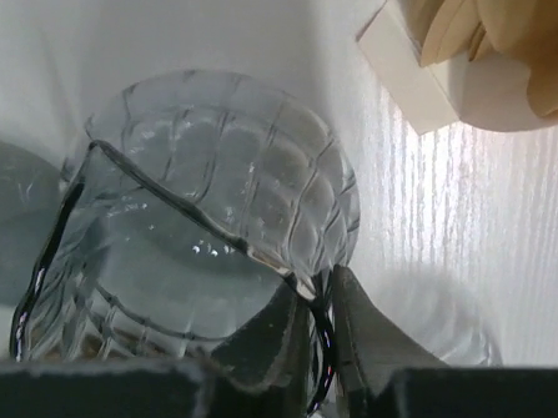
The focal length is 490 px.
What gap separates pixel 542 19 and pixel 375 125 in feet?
0.252

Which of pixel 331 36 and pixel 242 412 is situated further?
pixel 331 36

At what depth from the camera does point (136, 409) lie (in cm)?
3.4

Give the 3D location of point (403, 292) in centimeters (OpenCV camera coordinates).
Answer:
(5.7, 3.8, 22.3)

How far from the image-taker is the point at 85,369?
3.7cm

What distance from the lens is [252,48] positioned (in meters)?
0.187

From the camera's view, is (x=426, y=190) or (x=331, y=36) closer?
(x=331, y=36)

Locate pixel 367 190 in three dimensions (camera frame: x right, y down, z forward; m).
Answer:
(0.037, -0.008, 0.205)

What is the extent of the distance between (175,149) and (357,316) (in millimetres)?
97

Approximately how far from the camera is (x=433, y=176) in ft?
0.657

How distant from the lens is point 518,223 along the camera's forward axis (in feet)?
0.675

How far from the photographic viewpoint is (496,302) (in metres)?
0.222

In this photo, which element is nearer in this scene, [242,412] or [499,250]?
[242,412]

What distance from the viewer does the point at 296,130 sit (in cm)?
18.8

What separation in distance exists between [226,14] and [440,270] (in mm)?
139

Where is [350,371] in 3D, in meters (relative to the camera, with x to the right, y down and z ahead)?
(0.010, 0.024, 0.072)

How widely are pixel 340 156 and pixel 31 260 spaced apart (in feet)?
0.482

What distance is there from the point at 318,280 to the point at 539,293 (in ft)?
0.451

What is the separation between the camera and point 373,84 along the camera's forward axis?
0.617ft

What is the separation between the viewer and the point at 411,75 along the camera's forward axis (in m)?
0.184

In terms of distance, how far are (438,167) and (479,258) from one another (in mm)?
49

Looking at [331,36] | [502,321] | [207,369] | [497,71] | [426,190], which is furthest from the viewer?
[502,321]

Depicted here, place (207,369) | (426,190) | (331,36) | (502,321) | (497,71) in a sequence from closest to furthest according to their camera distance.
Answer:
(207,369) → (497,71) → (331,36) → (426,190) → (502,321)
